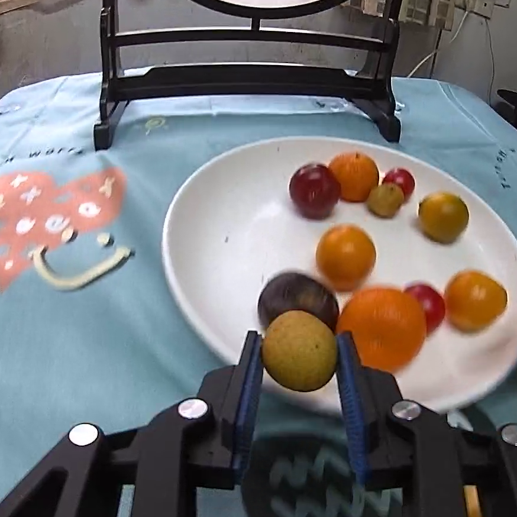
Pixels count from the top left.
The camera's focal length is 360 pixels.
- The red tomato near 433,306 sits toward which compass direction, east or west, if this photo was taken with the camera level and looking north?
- east
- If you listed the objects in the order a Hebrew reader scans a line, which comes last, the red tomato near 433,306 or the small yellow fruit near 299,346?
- the small yellow fruit
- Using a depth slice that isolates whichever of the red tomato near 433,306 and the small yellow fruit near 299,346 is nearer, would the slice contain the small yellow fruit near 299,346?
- yes
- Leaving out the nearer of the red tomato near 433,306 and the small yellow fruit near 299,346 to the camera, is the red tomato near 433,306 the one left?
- yes
